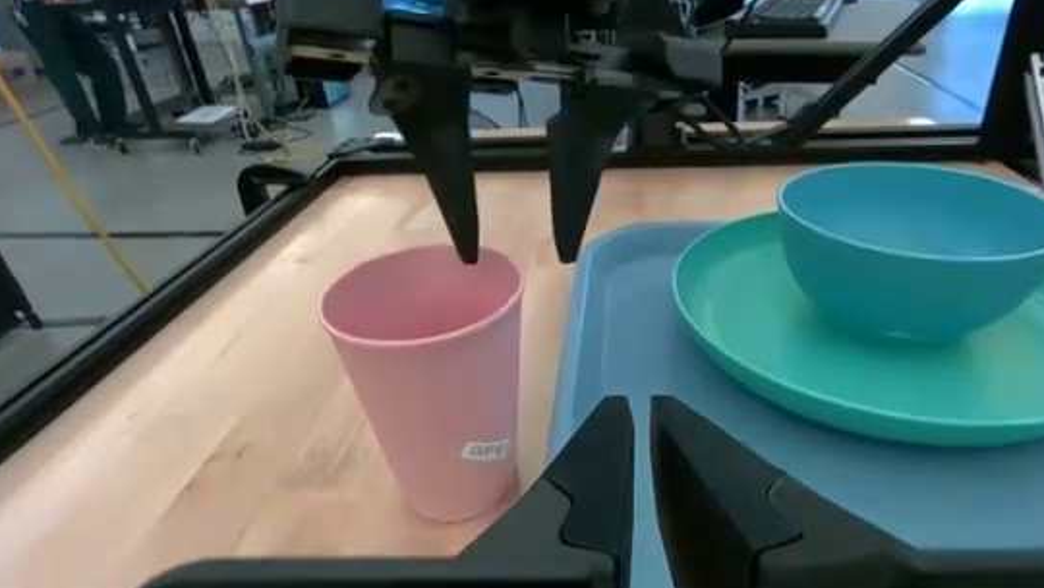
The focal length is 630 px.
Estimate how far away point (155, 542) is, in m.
0.285
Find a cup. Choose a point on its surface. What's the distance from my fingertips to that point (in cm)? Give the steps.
Where the fingertips would meet: pixel (633, 415), depth ≈ 11.0 cm
Cup: pixel (426, 387), depth ≈ 23.3 cm
Forward = object depth - fingertip depth = 23.3 - 11.0 = 12.3 cm
Right of the fingertips ≈ -6.5 cm
Down from the fingertips ≈ 1.1 cm
Distance = √(forward² + right² + down²) = √(12.3² + (-6.5)² + 1.1²) = 14.0 cm
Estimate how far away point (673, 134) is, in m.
0.680
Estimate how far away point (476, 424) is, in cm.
25.5
